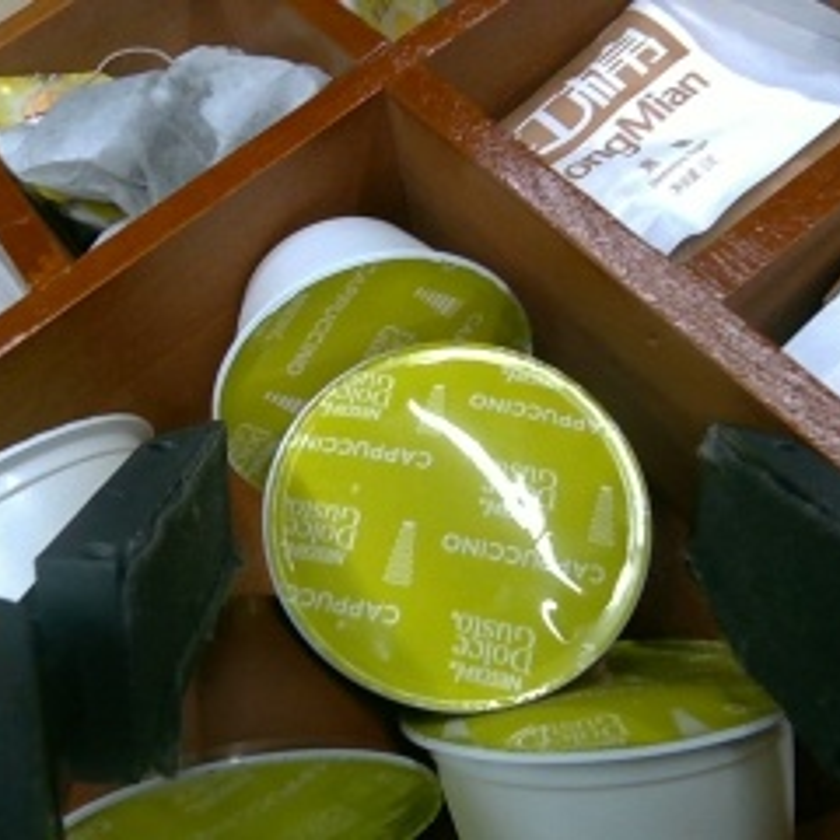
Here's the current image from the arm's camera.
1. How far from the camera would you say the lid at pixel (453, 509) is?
Around 0.104 m.
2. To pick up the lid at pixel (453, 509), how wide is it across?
Around 0.052 m.
